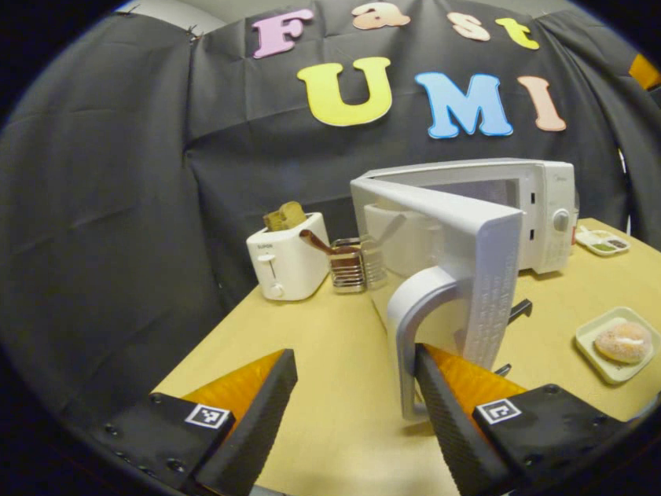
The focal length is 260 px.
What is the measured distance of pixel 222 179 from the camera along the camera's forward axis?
0.853 meters

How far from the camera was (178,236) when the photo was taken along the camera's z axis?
0.790m

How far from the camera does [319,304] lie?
54.6 cm

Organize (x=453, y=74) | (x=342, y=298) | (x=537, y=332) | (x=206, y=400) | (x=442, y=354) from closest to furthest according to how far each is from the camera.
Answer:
(x=206, y=400) → (x=442, y=354) → (x=537, y=332) → (x=342, y=298) → (x=453, y=74)

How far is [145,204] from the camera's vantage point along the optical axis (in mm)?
670

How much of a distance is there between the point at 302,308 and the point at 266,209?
48.8cm

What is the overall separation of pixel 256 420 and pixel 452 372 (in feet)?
0.313

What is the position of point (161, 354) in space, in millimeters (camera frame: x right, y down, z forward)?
(-607, 432, 666)

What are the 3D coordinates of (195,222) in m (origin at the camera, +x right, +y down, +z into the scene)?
(-0.516, -0.103, 0.853)

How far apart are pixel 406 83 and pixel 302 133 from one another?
43.7 cm

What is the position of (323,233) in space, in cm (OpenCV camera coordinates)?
(-2.0, -4.4, 69.2)

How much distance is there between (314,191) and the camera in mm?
840

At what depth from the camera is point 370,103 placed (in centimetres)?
73.3

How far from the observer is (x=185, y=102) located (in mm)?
750

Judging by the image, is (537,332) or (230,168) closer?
(537,332)

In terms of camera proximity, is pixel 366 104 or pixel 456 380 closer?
pixel 456 380

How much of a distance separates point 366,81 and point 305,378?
997mm

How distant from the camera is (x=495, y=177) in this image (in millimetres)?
366

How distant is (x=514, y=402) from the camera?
0.190 feet

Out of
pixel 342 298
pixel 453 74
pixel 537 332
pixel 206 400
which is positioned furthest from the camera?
pixel 453 74

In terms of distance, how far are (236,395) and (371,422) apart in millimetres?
228

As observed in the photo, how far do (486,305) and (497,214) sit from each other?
2.05 inches
